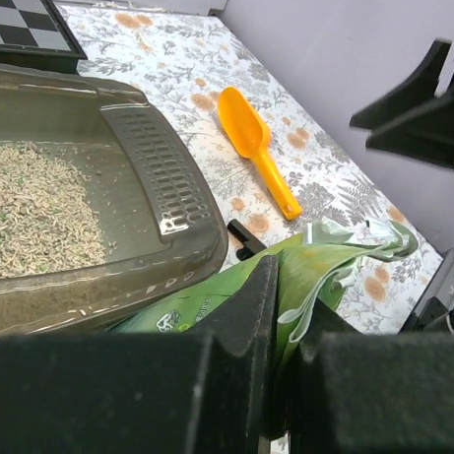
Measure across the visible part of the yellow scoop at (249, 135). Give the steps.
True size: about 22.7 cm
Endpoints: (223, 91), (298, 215)
Size in pixels = sqrt((298 - 223)^2 + (215 - 91)^2) = 145 px
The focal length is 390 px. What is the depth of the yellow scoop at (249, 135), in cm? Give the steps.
Distance from the camera = focal length * true size / size in pixels = 390 * 22.7 / 145 = 61.1 cm
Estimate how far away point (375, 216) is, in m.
0.71
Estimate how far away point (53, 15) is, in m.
0.51
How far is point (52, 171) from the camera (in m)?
0.40
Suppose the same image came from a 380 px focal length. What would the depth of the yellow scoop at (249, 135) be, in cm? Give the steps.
Distance from the camera = focal length * true size / size in pixels = 380 * 22.7 / 145 = 59.5 cm
